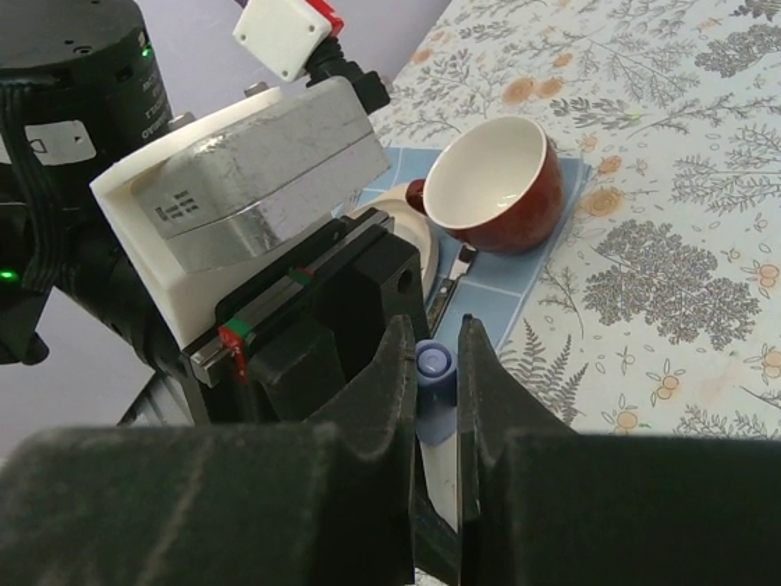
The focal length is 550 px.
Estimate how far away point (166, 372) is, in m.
0.188
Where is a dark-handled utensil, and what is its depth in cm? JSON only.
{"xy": [443, 294], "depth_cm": 49.2}
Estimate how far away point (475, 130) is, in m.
0.465
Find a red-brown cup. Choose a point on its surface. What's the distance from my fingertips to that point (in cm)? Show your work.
Where the fingertips would meet: at (440, 332), depth ≈ 14.9 cm
Red-brown cup: at (493, 187), depth ≈ 47.8 cm
Ahead = object depth - fingertip depth = 47.8 - 14.9 = 32.9 cm
Right of the fingertips ≈ 4.3 cm
Down from the fingertips ≈ -8.5 cm
Total distance = sqrt(ahead^2 + right^2 + down^2) = sqrt(32.9^2 + 4.3^2 + (-8.5)^2) = 34.3 cm
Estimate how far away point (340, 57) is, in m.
0.135
